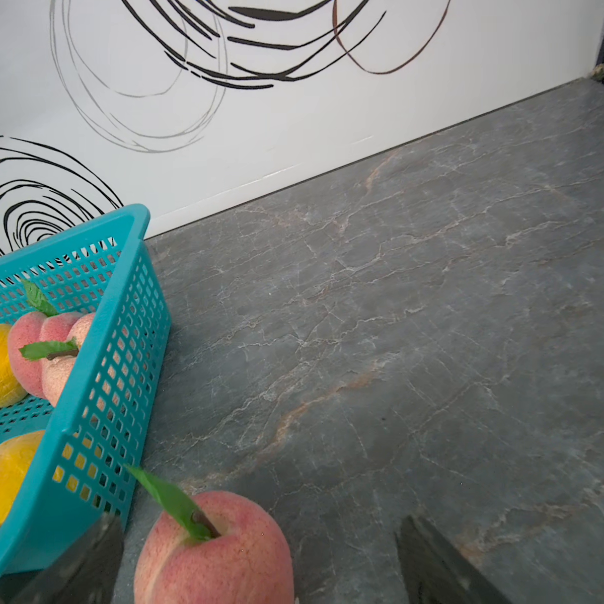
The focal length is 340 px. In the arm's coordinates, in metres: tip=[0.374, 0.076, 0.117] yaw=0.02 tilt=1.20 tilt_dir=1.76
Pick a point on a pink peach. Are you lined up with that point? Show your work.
Pink peach: pixel (217, 559)
Spot straight below the gripper: (351, 547)
Error right in the image ≈ -0.041 m
Error up in the image ≈ -0.009 m
Image right, in the arm's axes = (cos(yaw), sin(yaw)) = (cos(0.02), sin(0.02)) = (1.000, 0.020)
Image up, in the arm's axes = (-sin(yaw), cos(yaw)) = (-0.020, 1.000)
Move = error right · image right + error up · image up = -0.041 · (1.000, 0.020) + (-0.009) · (-0.020, 1.000) = (-0.041, -0.010) m
New position = tip + move = (0.374, 0.076) + (-0.041, -0.010) = (0.333, 0.066) m
Distance to move = √((-0.041)² + (-0.010)²) = 0.042 m
Lined up (within 0.02 m)? 0.042 ≥ 0.02, so no
